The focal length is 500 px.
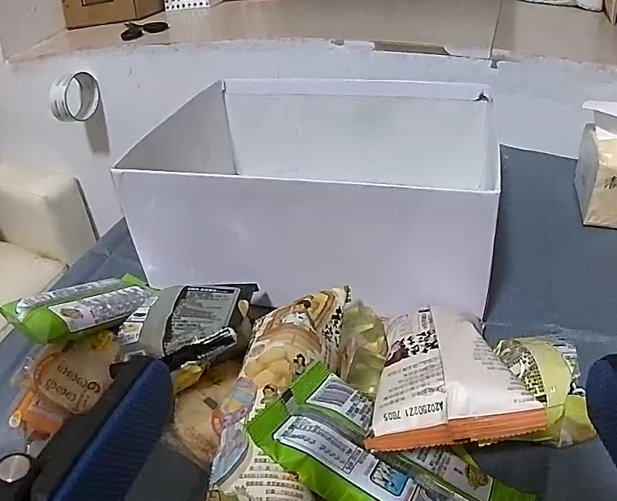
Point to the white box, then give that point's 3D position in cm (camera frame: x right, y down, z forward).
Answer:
[319,216], at (0.7, -2.2, 32.6)

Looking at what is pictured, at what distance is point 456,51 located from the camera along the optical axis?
0.52 meters

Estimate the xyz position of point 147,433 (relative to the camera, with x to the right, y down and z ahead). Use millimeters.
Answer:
(-35, 39, 99)

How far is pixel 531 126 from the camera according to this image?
0.54 m

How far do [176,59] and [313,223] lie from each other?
473mm

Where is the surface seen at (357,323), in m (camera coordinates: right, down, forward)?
(0.033, 0.049, 0.334)

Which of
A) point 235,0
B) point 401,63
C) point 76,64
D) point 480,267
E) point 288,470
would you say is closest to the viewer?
point 288,470

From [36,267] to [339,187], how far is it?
84.7 centimetres

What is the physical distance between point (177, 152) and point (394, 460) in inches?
13.44

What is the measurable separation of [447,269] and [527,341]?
7.7cm

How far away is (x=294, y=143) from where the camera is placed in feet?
1.73

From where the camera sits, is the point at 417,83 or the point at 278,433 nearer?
the point at 278,433

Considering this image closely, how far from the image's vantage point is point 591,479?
24.2 centimetres

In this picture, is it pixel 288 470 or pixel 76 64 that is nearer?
pixel 288 470

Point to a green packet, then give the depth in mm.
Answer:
(400, 492), 203 mm

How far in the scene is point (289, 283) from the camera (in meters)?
0.37

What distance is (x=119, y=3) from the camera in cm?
85.8

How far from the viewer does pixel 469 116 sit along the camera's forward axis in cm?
45.2

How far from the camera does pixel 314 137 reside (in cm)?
51.5
